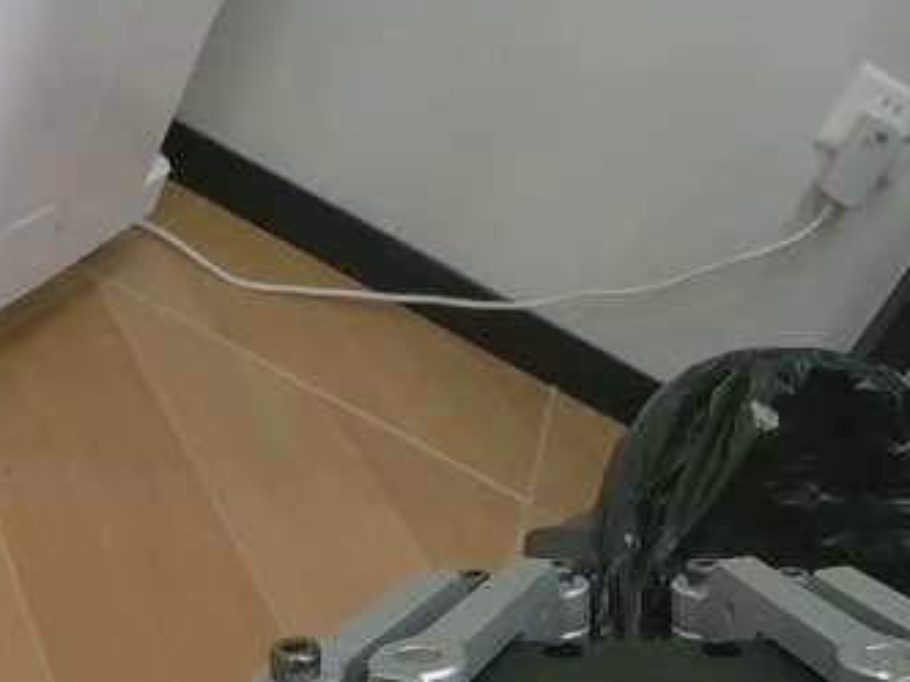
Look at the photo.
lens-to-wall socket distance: 39.3 inches.
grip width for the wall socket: 3.1 inches.
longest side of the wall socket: 5.0 inches.
